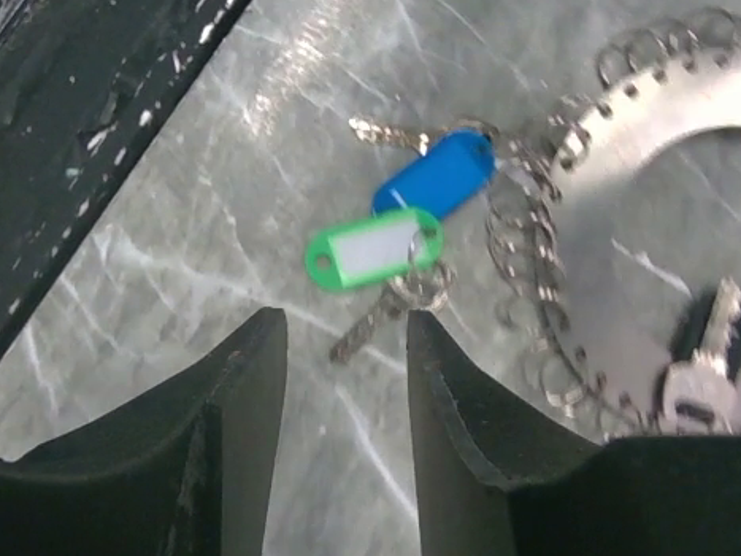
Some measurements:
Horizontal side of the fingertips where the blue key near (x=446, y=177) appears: right
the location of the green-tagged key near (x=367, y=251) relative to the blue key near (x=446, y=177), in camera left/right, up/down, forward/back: 1.1 in left, 1.0 in down and 0.0 in forward
